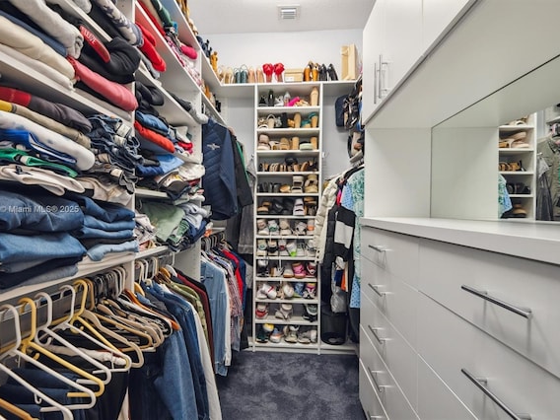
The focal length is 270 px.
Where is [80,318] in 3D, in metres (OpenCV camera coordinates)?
(-0.54, 0.29, 0.71)

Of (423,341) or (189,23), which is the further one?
(189,23)

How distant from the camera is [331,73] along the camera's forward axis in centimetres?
238

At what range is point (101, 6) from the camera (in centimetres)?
73

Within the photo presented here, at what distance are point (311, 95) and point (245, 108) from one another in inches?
26.2

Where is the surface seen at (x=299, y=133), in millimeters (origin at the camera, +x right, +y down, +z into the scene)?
(169, -691, 2483)

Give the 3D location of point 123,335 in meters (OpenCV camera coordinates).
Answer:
(-0.44, 0.35, 0.74)

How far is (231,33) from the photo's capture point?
2618 mm

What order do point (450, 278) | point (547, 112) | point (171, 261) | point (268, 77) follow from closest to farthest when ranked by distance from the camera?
point (450, 278), point (547, 112), point (171, 261), point (268, 77)

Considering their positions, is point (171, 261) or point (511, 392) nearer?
point (511, 392)

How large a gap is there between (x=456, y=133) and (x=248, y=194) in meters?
1.28

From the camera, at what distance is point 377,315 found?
1276 millimetres

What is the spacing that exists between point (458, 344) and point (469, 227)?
338 millimetres

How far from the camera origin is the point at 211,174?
1.70m

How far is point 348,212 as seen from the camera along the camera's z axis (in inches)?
71.5

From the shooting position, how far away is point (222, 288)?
170 centimetres

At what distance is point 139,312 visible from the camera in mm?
854

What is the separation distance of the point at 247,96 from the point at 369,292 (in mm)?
2074

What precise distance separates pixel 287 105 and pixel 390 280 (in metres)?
1.80

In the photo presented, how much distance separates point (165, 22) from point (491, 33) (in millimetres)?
1217

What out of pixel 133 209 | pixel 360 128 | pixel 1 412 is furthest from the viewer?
pixel 360 128

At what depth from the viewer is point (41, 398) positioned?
500 millimetres
